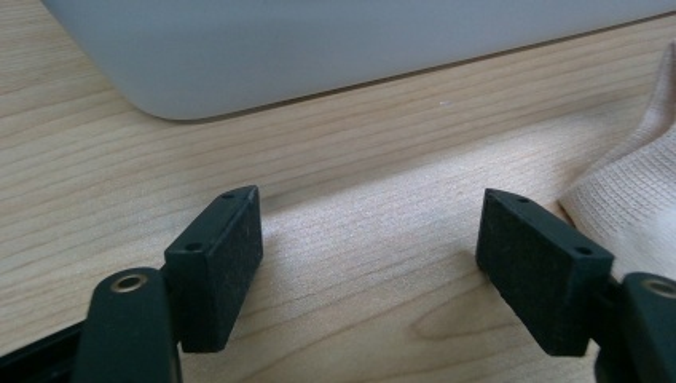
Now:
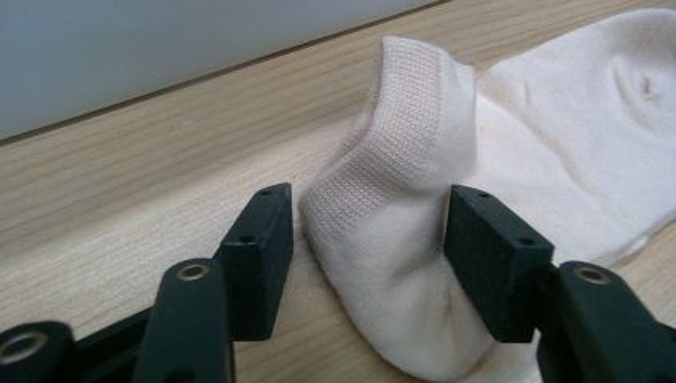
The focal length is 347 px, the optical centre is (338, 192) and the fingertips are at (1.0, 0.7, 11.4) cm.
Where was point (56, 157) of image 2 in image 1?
[334, 119]
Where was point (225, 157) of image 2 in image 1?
[486, 138]
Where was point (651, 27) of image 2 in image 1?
out of view
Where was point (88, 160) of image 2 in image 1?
[362, 125]
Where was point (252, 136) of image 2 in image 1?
[509, 122]
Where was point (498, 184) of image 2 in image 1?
out of view
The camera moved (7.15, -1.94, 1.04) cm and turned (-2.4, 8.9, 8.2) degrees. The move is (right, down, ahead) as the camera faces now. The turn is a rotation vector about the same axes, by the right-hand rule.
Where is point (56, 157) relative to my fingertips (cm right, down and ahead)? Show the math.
Match in image 1: (334, 119)
Lens distortion: small
Corrected for the turn = (334, 119) rotated by (2.4, -8.9, -8.2) degrees = (268, 108)
Shift in x = 268 - 56 = 212 px
Pixels from centre = 268 - 338 = -70 px
Depth = (focal length * move right - pixels from centre * move ahead) / shift = (347 * 7.15 - (-70) * 1.04) / 212 = (2481.05 - (-72.8)) / 212 = 2553.85 / 212 = 12.0 cm
Right of the camera = (x - centre x) * depth / focal length = (56 - 338) * 12.0 / 347 = -9.8 cm
Down from the camera = (y - centre y) * depth / focal length = (157 - 192) * 12.0 / 347 = -1.2 cm
Offset = (right, down, depth) - fingertips = (-9.8, -1.2, 12.0) - (1.0, 0.7, 11.4) = (-10.8, -1.9, 0.6) cm
Between the fingers? no
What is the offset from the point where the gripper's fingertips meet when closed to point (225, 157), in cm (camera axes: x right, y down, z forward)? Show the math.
Match in image 1: (486, 138)
Lens distortion: small
Corrected for the turn = (486, 138) rotated by (2.4, -8.9, -8.2) degrees = (417, 110)
Shift in x = 417 - 225 = 192 px
Pixels from centre = 417 - 338 = 79 px
Depth = (focal length * move right - pixels from centre * move ahead) / shift = (347 * 7.15 - 79 * 1.04) / 192 = (2481.05 - 82.16) / 192 = 2398.89 / 192 = 12.5 cm
Right of the camera = (x - centre x) * depth / focal length = (225 - 338) * 12.5 / 347 = -4.1 cm
Down from the camera = (y - centre y) * depth / focal length = (157 - 192) * 12.5 / 347 = -1.3 cm
Offset = (right, down, depth) - fingertips = (-4.1, -1.3, 12.5) - (1.0, 0.7, 11.4) = (-5.1, -2.0, 1.1) cm
Between the fingers? no
